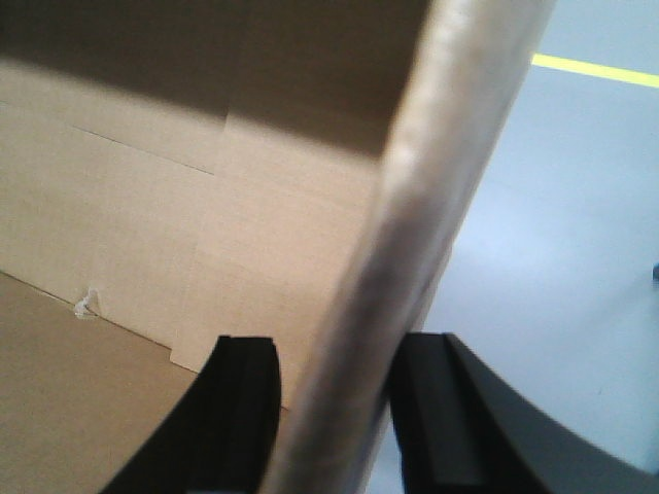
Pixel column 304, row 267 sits 322 mm from the camera.
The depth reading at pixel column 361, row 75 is 296 mm.
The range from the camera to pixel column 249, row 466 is 76 mm.
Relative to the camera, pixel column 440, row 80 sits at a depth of 82 mm.
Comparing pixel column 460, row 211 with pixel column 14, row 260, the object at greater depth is pixel column 14, row 260.
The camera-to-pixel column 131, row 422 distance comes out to 286 mm.
